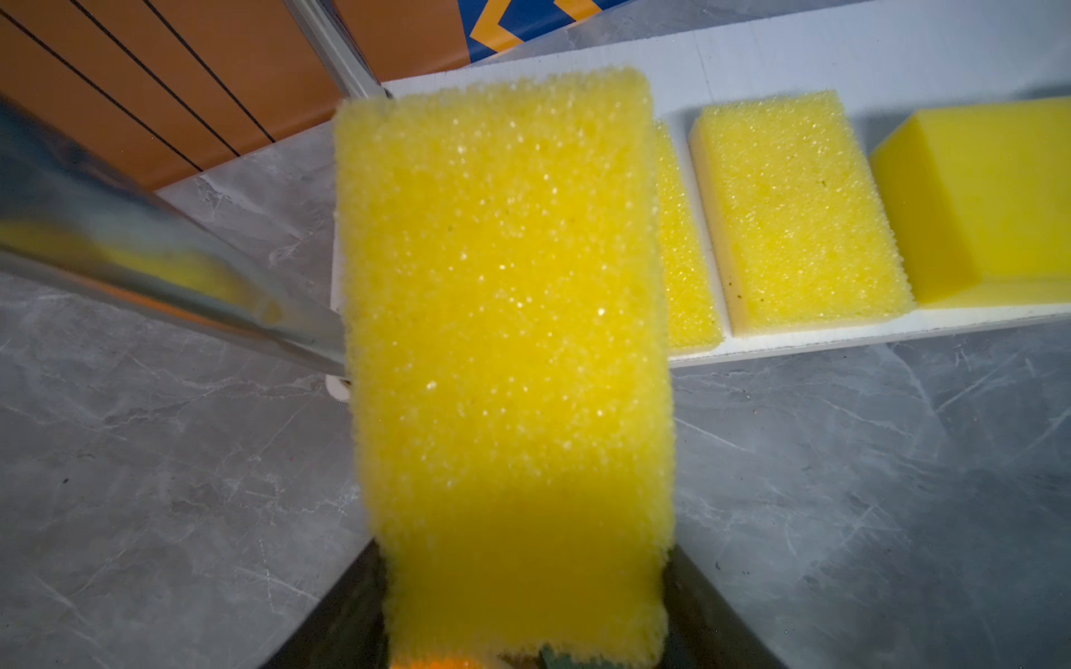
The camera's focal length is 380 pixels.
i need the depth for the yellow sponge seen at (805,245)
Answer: Approximately 17.3 centimetres.
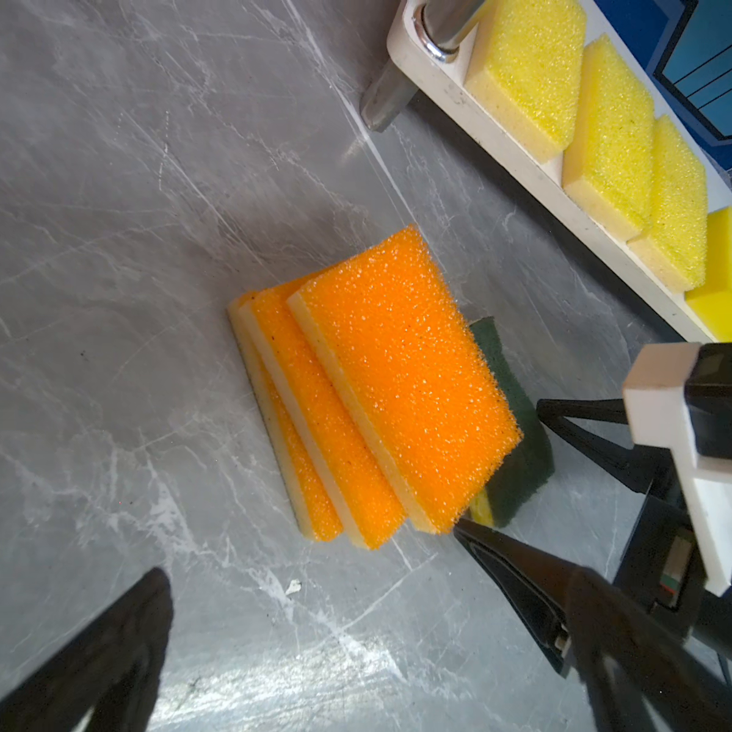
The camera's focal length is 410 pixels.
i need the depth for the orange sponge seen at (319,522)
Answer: Approximately 19.3 centimetres.
